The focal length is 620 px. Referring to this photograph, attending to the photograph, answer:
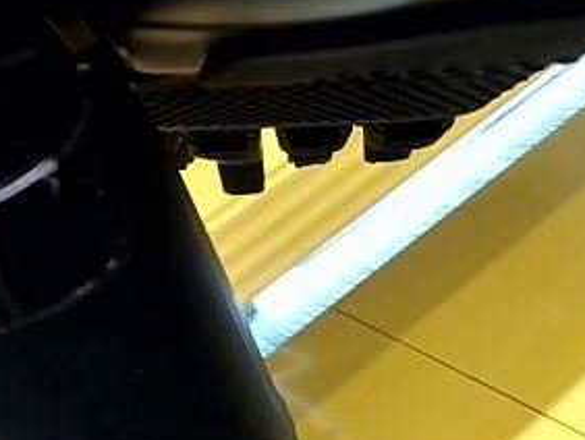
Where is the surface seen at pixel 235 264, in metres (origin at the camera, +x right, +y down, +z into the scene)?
(-0.029, 0.023, 0.312)

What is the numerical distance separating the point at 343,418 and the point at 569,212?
385 mm

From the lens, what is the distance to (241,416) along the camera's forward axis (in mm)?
68

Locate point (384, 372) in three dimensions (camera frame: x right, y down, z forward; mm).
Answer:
(105, 173, 695)

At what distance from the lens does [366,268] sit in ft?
2.934

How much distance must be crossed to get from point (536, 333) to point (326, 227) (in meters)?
0.406

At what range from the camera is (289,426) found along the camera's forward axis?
0.253 ft

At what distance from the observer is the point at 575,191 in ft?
2.717

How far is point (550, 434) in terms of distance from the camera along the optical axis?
1.771ft

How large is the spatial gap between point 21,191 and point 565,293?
0.704m

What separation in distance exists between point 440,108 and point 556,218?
0.782 m

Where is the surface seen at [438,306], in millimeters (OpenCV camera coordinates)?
(175, 104, 752)

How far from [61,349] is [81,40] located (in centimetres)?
3.0

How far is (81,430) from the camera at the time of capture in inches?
2.41

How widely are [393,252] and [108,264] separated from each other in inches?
33.72

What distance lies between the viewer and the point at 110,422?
6.2cm

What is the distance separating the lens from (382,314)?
0.784 m

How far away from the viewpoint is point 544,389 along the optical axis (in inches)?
22.99
